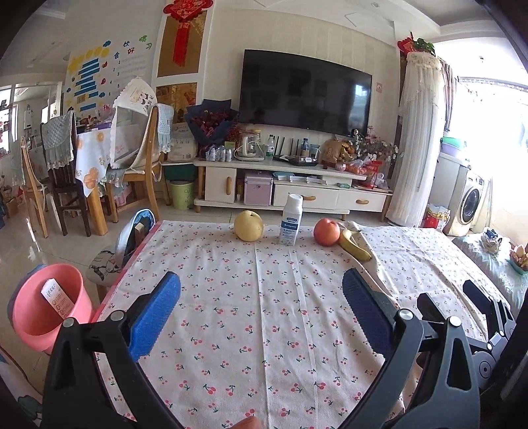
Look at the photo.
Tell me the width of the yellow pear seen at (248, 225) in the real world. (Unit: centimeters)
7.9 centimeters
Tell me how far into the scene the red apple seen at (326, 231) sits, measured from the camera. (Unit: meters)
0.541 meters
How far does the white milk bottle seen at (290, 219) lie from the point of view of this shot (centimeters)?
51.8 centimeters
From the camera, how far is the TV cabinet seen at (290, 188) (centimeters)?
159.1 centimeters
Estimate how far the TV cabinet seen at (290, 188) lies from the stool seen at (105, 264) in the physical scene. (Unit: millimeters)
1362 millimeters
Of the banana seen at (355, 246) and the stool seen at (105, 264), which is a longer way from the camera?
the stool
